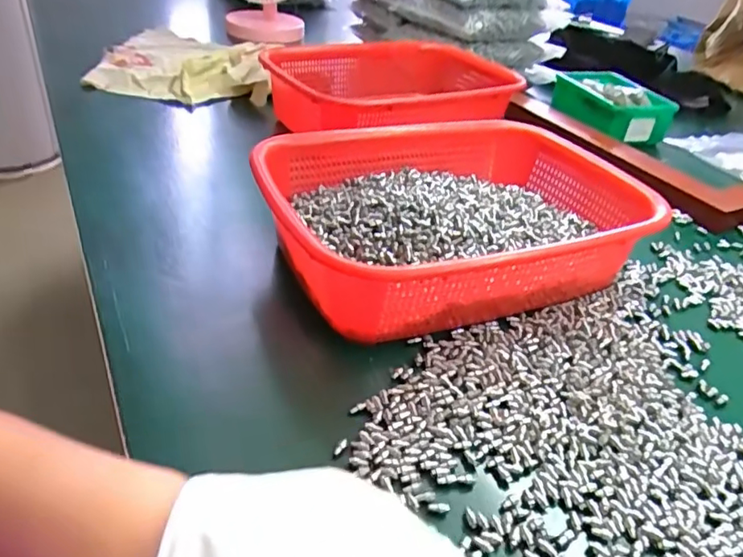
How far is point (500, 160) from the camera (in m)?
0.404
